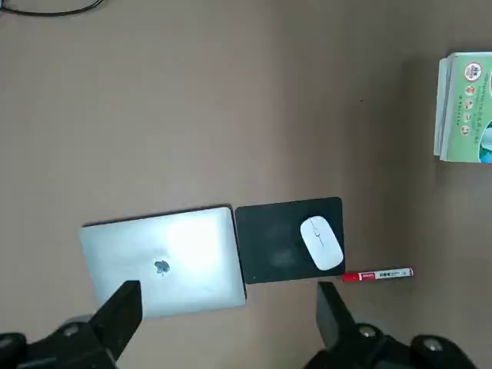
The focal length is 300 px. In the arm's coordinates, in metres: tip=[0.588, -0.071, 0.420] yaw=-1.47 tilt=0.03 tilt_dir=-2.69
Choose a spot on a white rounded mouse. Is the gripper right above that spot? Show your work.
White rounded mouse: pixel (321, 241)
Where the gripper would land: (244, 180)
Gap right in the image: about 0.146 m
Gap up in the image: about -0.113 m
Image right, in the arm's axes = (cos(yaw), sin(yaw)) = (cos(-1.47), sin(-1.47)) = (0.101, -0.995)
Image up, in the arm's axes = (-sin(yaw), cos(yaw)) = (0.995, 0.101)
Move = gap right * image right + gap up * image up = 0.146 * (0.101, -0.995) + (-0.113) * (0.995, 0.101) = (-0.098, -0.157) m
Goal = tip + move = (0.588, -0.071) + (-0.098, -0.157) = (0.490, -0.228) m
Distance to move = sqrt((-0.098)^2 + (-0.157)^2) = 0.185 m
Lined up (within 0.02 m)? 0.185 >= 0.02, so no
